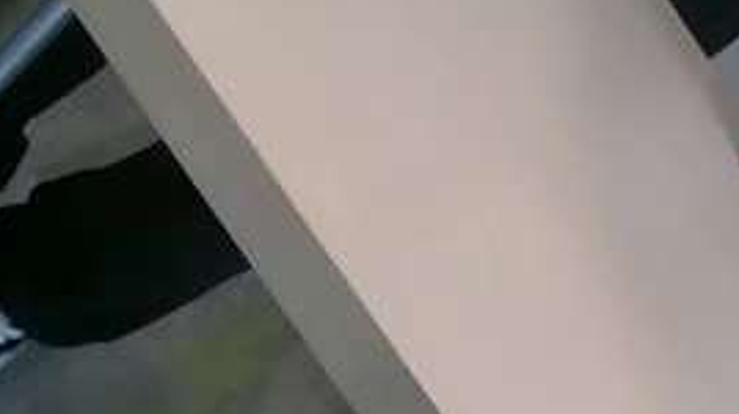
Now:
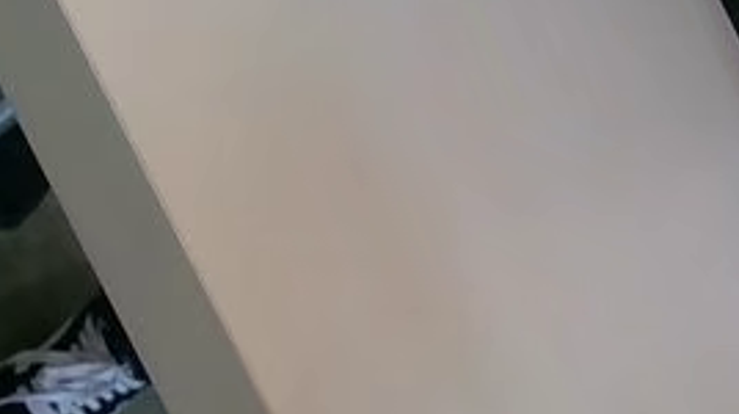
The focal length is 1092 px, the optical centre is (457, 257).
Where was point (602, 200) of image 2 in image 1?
[502, 47]
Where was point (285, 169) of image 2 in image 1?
out of view
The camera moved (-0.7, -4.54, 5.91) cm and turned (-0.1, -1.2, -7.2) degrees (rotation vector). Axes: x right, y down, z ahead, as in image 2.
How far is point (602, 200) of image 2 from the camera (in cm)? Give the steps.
In image 1: (502, 47)
Lens distortion: small
With the camera's turn undone = (502, 47) rotated by (0.1, 1.2, 7.2) degrees = (551, 53)
Disparity in y = 53 - 200 = -147 px
Pixels from centre = 53 - 257 = -204 px
Depth = (focal length · move down - pixels from centre · move ahead) / disparity = (1092 · (-4.54) - (-204) · 5.91) / (-147) = (-4957.68 - (-1205.64)) / (-147) = -3752.04 / (-147) = 25.5 cm
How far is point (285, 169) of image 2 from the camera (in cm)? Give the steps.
In image 1: out of view, so can't triangulate
Depth by eye ≈ 16.2 cm
